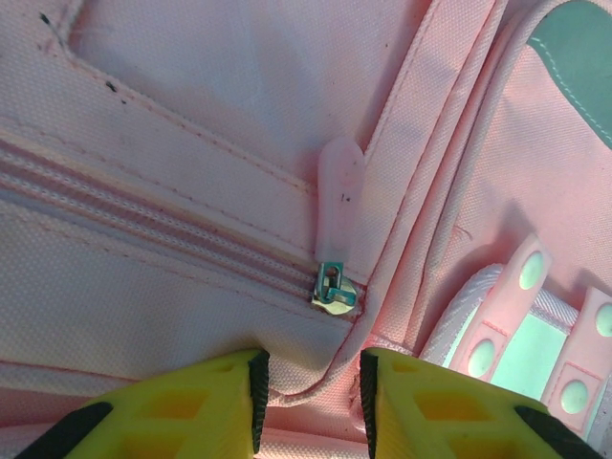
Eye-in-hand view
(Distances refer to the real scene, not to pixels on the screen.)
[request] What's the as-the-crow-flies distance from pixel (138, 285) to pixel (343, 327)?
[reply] ~0.054m
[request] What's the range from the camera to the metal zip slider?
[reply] ~0.099m
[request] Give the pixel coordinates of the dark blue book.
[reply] The camera can't see the dark blue book from here.
